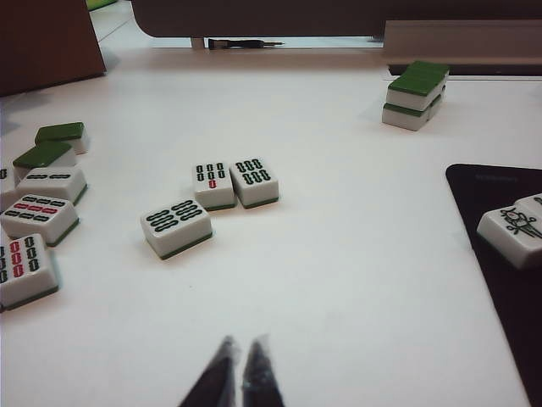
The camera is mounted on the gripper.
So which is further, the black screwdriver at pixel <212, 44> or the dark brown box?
The black screwdriver

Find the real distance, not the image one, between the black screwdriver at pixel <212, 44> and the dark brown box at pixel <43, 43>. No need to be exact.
Roughly 29 centimetres

